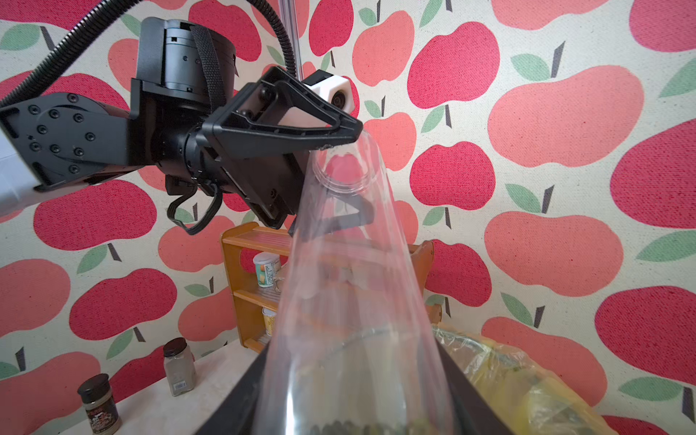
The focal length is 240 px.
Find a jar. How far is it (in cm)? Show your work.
Position in the image: (179, 369)
Endpoints: (172, 340), (186, 392)
Size in pixels = √((186 - 172)² + (392 - 340)²) = 54 px
True size ≈ 11.4 cm
Distance = focal length × true size / size in pixels = 240 × 11.4 / 54 = 50.7 cm
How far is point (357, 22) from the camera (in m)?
0.631
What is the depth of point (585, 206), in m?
0.386
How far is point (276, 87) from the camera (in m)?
0.137
